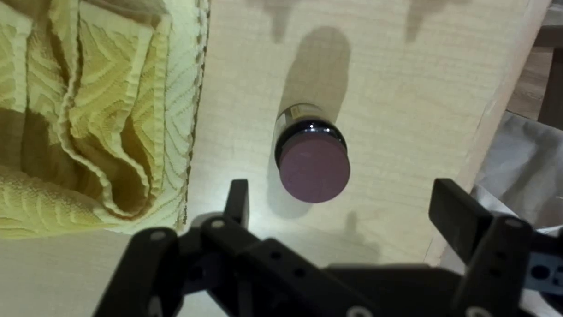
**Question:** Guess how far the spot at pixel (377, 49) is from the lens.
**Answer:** Approximately 0.259 m.

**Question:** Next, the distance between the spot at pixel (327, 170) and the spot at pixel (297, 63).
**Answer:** It's about 0.110 m.

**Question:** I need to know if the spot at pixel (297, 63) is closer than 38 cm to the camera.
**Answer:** Yep

